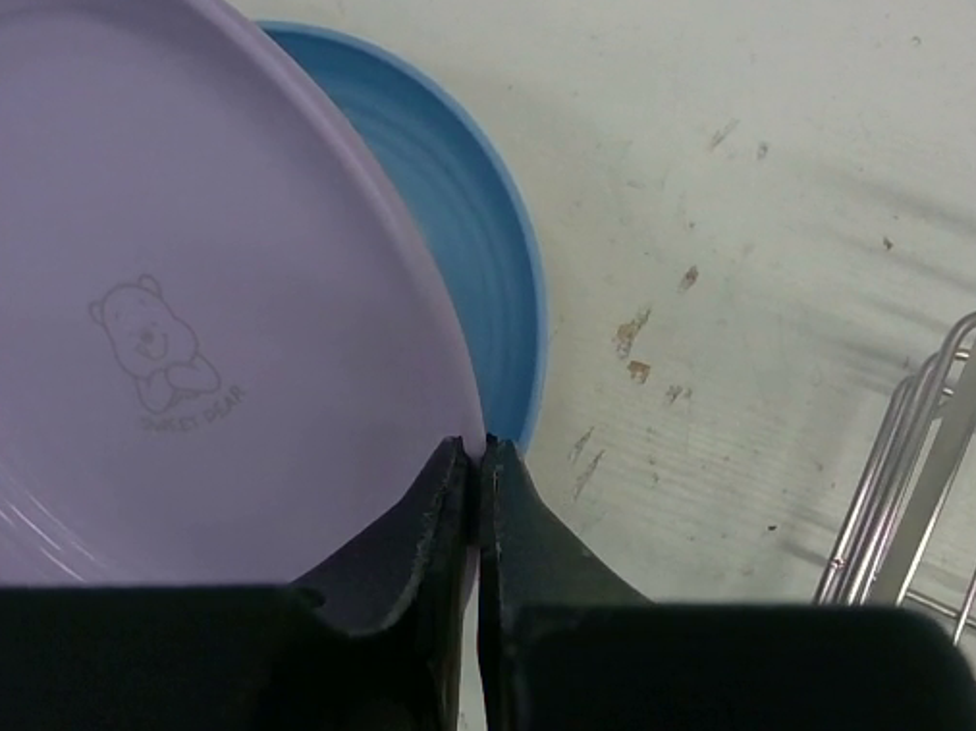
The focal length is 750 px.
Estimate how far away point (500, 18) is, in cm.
28.7
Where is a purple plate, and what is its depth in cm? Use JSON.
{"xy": [118, 286], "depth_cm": 19.1}
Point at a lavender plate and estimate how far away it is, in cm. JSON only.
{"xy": [41, 134], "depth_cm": 17.4}
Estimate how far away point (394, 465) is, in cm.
17.0
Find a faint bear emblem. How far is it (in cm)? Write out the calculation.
Position in the image: (149, 328)
Endpoints: (120, 286), (185, 397)
Apparent span = √((185 - 120)² + (397 - 286)²) = 129 px
Actual span ≈ 3.3 cm
Distance from the camera = focal length · actual span / apparent span = 750 · 3.3 / 129 = 19.2 cm
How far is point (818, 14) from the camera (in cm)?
27.7
